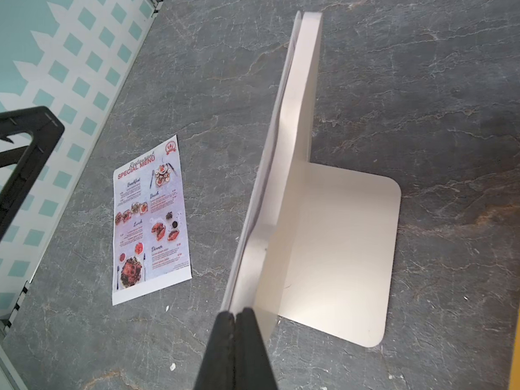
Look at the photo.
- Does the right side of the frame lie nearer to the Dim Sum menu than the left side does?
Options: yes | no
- no
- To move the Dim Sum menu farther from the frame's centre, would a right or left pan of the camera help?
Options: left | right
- right
